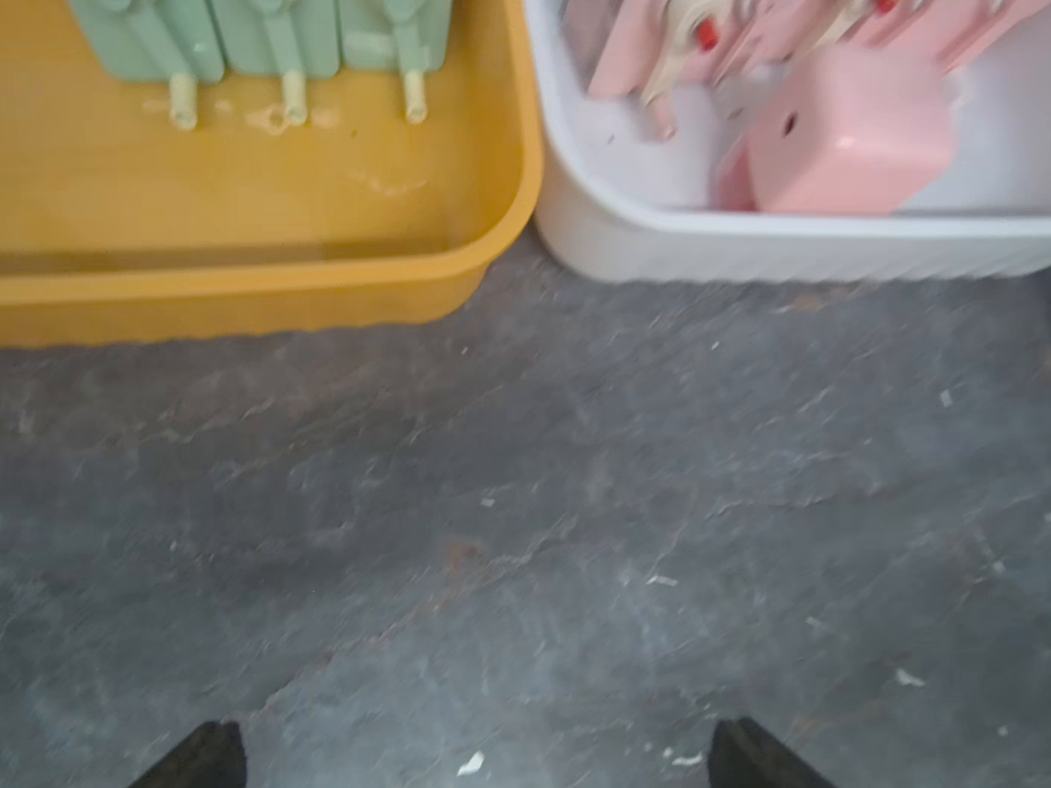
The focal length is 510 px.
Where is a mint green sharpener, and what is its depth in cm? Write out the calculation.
Pixel: (396, 32)
Edge pixels: (344, 62), (443, 62)
Size in the image = 443 - 344 = 99 px
True size ~ 5.0 cm
Depth = focal length * true size / size in the image = 510 * 5.0 / 99 = 25.8 cm
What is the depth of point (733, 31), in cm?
26.2
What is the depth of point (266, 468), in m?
0.23
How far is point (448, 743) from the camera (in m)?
0.21
